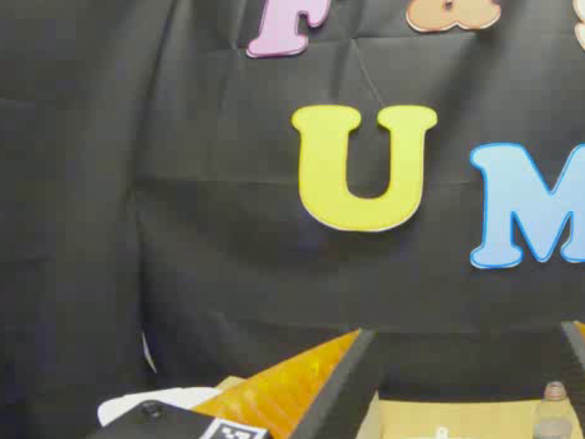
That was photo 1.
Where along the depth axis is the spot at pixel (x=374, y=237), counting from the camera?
About 96.4cm from the camera.
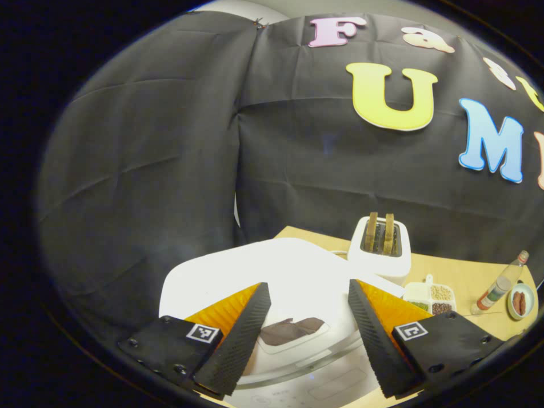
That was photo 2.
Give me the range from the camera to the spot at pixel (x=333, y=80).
Its depth is about 52.6cm.
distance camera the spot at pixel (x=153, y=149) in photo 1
Roughly 119.8cm.
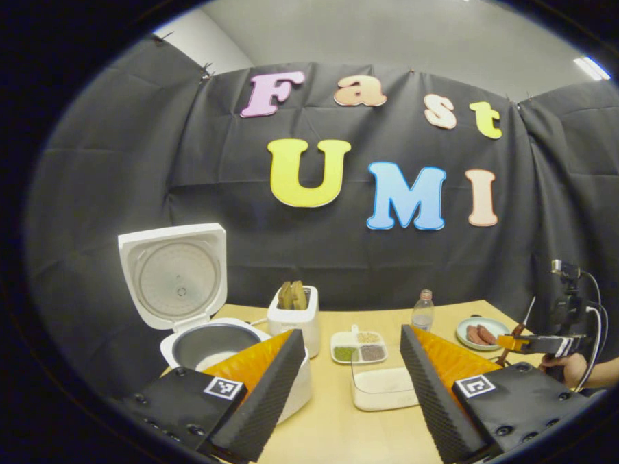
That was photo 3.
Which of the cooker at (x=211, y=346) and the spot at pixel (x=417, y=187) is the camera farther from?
The spot at pixel (x=417, y=187), by depth.
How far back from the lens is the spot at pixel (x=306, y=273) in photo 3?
Roughly 97.8cm.
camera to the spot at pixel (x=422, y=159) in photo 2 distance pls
I'd estimate 45.8cm.
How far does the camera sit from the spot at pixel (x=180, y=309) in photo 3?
Maybe 44.4cm.
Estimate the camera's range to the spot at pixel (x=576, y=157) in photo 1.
Close to 74.5cm.
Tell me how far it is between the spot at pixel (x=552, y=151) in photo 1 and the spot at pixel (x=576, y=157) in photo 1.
My estimate is 6.2cm.
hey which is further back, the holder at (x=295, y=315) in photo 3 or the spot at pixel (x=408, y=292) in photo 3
My answer is the spot at pixel (x=408, y=292) in photo 3.
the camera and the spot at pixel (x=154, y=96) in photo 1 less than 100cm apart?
No
